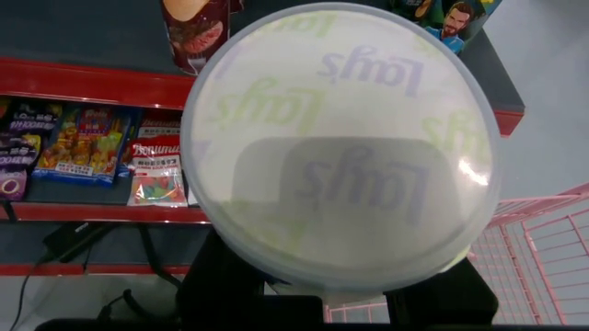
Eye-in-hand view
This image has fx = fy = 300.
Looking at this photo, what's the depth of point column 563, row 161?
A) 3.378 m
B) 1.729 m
B
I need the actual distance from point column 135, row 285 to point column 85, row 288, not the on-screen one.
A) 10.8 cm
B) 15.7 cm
B
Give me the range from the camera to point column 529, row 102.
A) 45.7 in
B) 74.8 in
B
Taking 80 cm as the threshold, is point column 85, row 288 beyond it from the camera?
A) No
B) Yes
B
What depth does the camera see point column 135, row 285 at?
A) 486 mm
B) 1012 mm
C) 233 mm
B
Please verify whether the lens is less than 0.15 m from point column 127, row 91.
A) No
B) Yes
A
